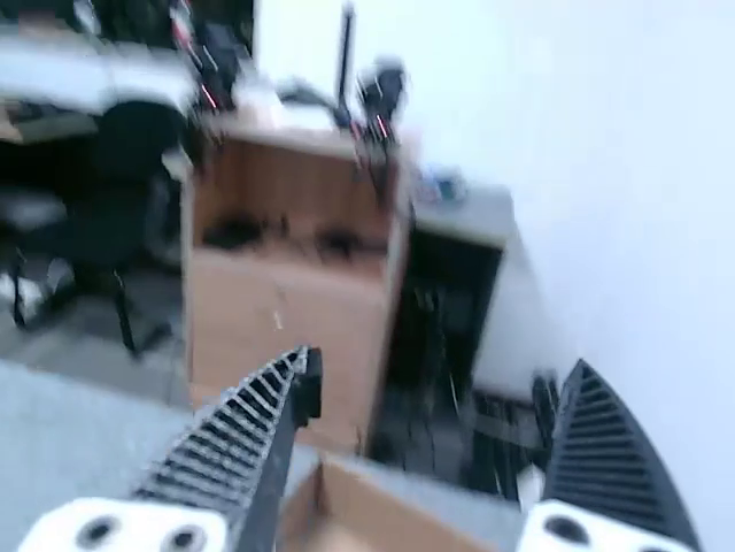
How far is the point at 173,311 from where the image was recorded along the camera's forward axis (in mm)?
2016

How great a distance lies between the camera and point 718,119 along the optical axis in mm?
871

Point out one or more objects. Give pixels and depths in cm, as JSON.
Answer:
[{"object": "wooden cabinet", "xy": [287, 289], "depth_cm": 113.8}]

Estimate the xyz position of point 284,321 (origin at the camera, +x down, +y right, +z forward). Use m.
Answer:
(0.117, -0.170, 1.176)

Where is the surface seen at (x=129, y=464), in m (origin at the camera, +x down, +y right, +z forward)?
(0.208, -0.247, 0.562)

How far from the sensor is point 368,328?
1.130 metres

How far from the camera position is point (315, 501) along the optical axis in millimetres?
533

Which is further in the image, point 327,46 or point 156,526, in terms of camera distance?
point 327,46

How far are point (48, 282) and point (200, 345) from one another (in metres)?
1.112

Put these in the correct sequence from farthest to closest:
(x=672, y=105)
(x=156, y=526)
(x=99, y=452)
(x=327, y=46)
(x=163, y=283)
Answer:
(x=163, y=283), (x=327, y=46), (x=672, y=105), (x=99, y=452), (x=156, y=526)

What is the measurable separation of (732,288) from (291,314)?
0.805 metres

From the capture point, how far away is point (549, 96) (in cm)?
129.9

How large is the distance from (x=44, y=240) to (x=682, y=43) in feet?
6.031

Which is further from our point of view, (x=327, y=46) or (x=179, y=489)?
(x=327, y=46)

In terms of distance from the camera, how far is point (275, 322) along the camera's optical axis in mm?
1183

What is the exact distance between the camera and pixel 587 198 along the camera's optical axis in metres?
1.324

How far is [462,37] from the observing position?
132.2 cm

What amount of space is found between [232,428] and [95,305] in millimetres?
2167
